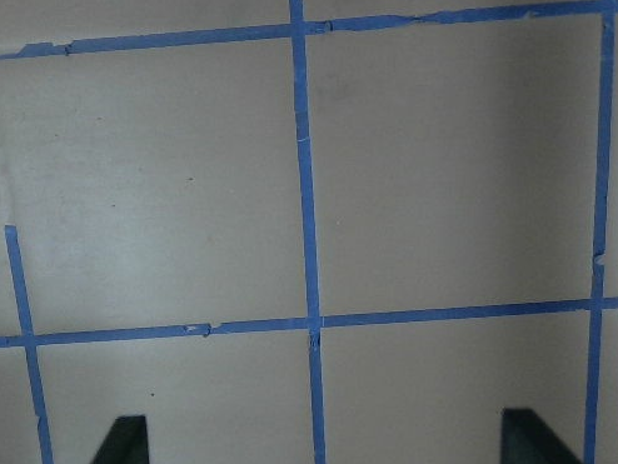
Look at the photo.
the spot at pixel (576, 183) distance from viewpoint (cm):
48.0
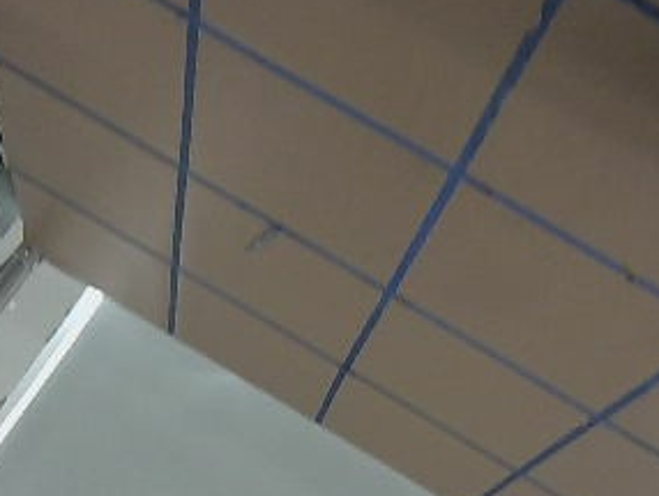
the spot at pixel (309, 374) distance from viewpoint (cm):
134.7
